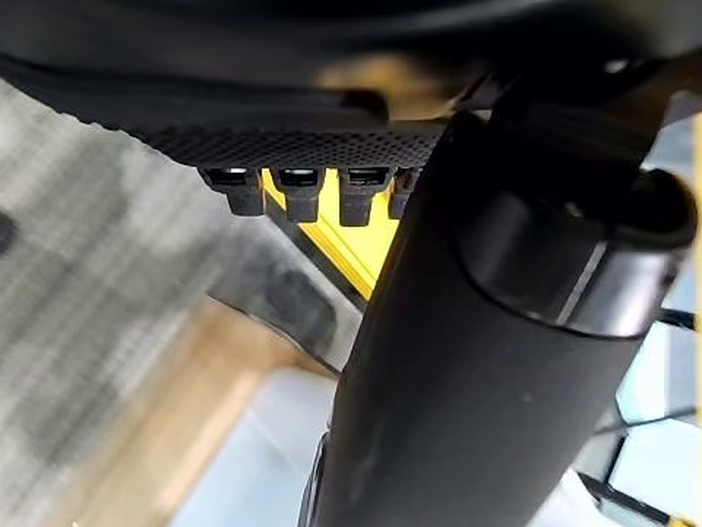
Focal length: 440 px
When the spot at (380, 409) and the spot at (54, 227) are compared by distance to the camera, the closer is the spot at (380, 409).
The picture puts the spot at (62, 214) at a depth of 500 mm.
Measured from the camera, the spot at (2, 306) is 484 mm away.
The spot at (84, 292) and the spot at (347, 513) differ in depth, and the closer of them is the spot at (347, 513).
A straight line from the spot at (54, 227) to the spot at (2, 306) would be 104 mm long.
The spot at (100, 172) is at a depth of 514 mm.
